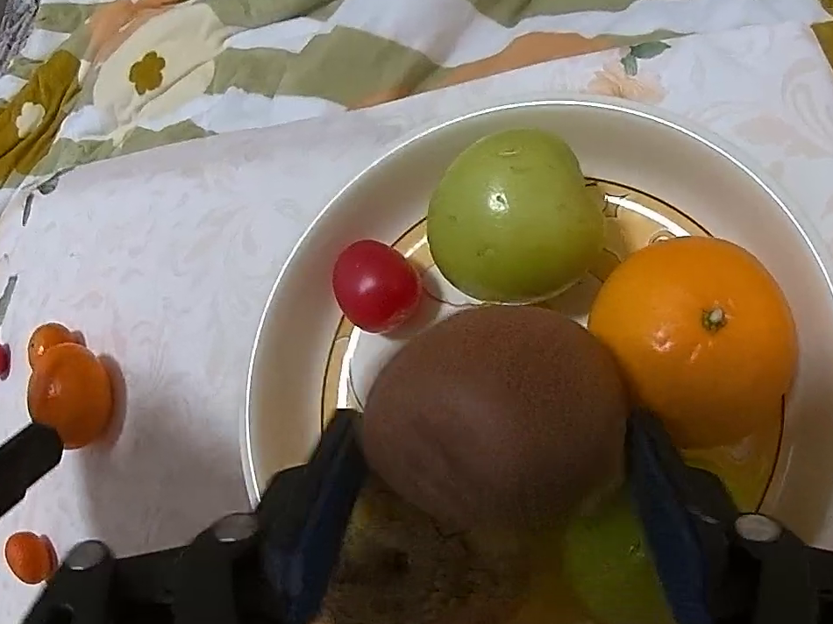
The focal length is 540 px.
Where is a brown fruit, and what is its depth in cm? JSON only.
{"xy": [497, 418], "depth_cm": 8.5}
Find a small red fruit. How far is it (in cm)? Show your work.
Location: (375, 284)
Edge pixels: (341, 252), (407, 318)
Apparent size = sqrt((407 - 341)^2 + (318 - 252)^2) = 93 px
Real size ≈ 3.3 cm
Depth = focal length * real size / apparent size = 540 * 3.3 / 93 = 19.2 cm
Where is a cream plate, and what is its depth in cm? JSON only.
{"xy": [667, 177], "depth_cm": 17.1}
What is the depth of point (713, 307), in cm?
12.0
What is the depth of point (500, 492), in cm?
8.1
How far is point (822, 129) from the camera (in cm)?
16.6
